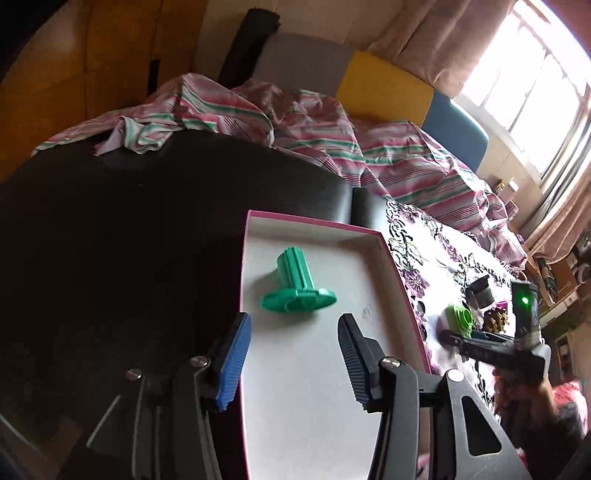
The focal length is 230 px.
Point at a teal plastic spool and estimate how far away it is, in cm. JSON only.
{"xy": [296, 284], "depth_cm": 20.7}
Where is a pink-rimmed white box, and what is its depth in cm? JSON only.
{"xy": [369, 236], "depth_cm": 30.5}
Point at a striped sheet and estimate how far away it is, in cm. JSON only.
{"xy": [314, 126], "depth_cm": 57.1}
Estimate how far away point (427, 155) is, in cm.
60.7
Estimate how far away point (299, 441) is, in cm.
14.8
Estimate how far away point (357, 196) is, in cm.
43.2
